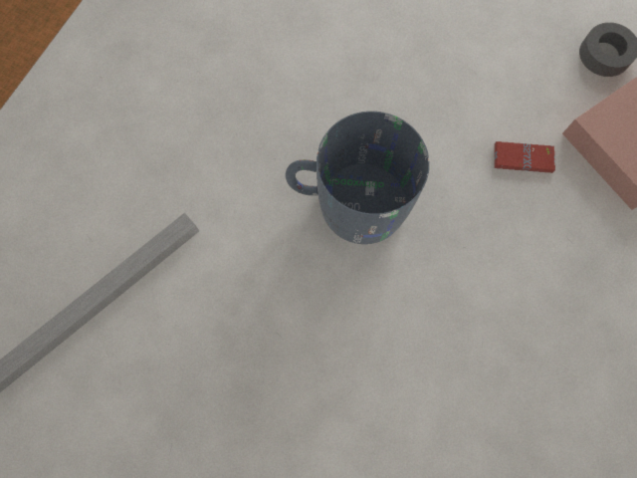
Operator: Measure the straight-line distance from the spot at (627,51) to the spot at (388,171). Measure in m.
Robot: 0.302m.
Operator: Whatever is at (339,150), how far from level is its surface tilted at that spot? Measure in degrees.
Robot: 87°.
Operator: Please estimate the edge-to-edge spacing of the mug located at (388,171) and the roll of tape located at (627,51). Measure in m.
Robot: 0.258m.
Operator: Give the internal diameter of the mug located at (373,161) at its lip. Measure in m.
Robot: 0.097m.
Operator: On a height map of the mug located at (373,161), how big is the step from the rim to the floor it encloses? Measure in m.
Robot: 0.103m.
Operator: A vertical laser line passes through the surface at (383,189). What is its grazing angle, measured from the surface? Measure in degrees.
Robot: 90°.
